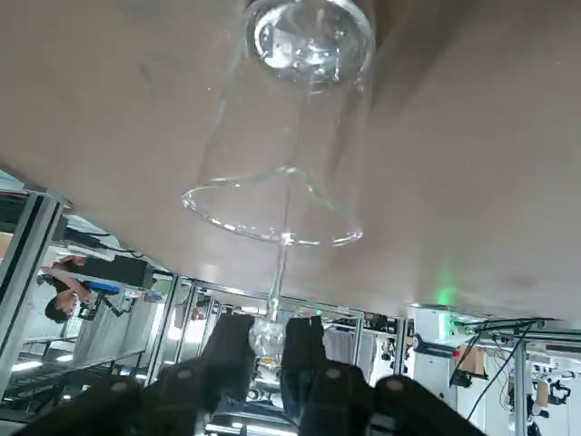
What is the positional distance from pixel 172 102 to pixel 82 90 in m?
0.071

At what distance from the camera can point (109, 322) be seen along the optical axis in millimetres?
5324

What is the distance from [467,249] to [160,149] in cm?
39.8

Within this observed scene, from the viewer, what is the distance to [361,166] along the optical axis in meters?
0.295

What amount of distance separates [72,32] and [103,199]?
0.405 m

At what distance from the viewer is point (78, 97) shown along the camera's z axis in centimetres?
27.1

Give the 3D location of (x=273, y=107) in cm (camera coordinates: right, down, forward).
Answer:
(-1.3, -7.7, 23.6)

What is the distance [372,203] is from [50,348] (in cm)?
641.0

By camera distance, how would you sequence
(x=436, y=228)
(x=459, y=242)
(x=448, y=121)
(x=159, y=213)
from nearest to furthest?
1. (x=448, y=121)
2. (x=436, y=228)
3. (x=459, y=242)
4. (x=159, y=213)

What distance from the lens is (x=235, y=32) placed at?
0.592 feet

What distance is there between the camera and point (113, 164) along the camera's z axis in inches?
15.69

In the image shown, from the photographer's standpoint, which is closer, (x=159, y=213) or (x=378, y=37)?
(x=378, y=37)

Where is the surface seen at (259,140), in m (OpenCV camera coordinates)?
(-0.028, -0.066, 0.284)

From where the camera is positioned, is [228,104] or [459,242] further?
[459,242]

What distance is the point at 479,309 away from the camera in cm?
101.1

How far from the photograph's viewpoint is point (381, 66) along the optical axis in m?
0.185

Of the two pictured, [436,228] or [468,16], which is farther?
[436,228]

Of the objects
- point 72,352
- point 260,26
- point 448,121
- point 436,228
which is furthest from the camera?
point 72,352

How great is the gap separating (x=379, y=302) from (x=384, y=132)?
44.00 inches

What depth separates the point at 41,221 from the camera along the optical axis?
0.604 metres

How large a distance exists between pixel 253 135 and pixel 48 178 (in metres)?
0.393

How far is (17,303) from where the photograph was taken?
0.589 metres

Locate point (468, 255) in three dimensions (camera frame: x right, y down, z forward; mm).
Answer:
(248, 48, 494)
